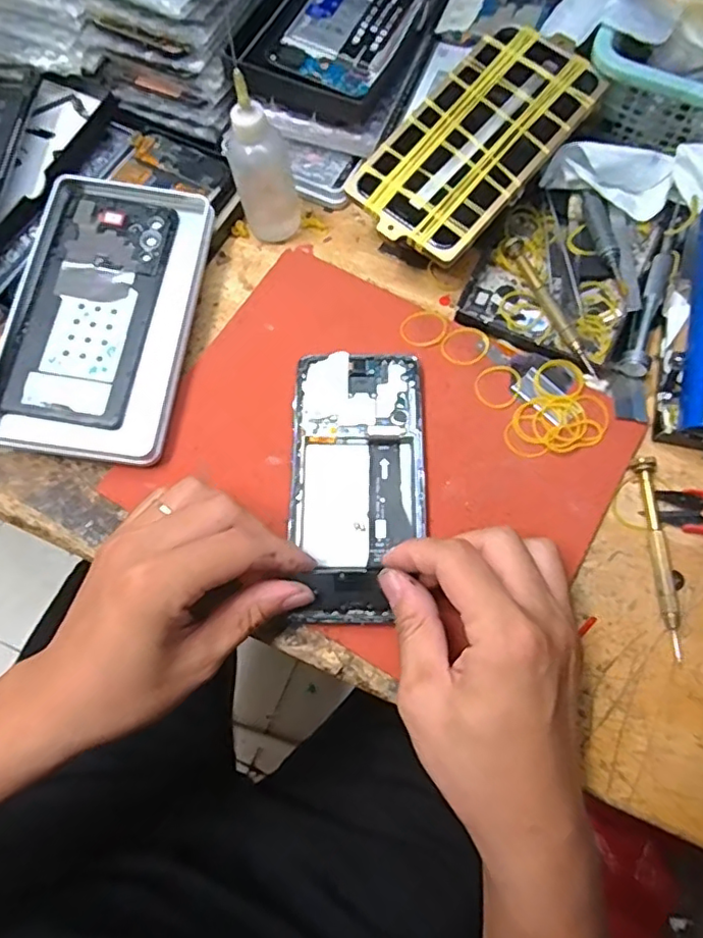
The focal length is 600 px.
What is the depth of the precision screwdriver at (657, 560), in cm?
32.5
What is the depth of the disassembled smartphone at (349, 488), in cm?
33.6
